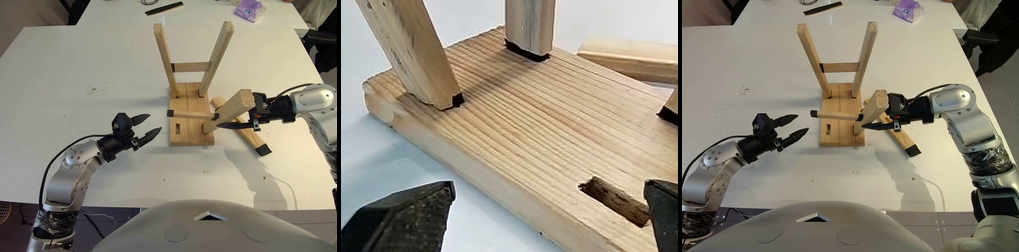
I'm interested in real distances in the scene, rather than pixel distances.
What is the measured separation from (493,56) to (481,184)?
124mm

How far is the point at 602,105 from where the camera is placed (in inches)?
8.84

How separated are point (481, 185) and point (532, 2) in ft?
0.459

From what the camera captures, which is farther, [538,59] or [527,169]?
[538,59]

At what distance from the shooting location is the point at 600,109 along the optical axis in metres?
0.222

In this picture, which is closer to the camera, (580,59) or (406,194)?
(406,194)

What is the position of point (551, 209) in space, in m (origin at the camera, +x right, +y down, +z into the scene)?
(0.021, 0.041, 0.159)

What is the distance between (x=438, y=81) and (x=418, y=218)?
0.142 meters

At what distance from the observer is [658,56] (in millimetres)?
290

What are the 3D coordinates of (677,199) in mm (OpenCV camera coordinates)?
(39, 17, 75)

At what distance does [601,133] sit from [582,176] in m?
0.040

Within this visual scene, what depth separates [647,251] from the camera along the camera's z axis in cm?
13.7

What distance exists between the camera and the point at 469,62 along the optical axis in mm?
269

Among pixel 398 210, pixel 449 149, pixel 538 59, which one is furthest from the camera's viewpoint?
pixel 538 59

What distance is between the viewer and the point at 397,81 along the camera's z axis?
0.242m

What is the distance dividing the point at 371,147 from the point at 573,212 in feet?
0.479

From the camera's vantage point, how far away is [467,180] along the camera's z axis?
0.660 ft

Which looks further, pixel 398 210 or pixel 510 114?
pixel 510 114

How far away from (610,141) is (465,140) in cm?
8.5

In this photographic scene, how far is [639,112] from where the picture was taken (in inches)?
8.62

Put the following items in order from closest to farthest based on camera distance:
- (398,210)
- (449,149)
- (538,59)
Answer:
(398,210)
(449,149)
(538,59)

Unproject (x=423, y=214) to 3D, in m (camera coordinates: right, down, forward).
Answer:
(-0.021, 0.022, 0.082)

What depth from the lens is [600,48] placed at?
0.301 m
